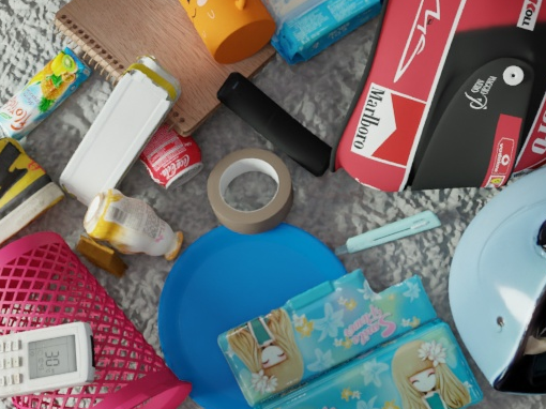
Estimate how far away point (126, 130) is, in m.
1.073
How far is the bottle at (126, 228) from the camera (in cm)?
110.6
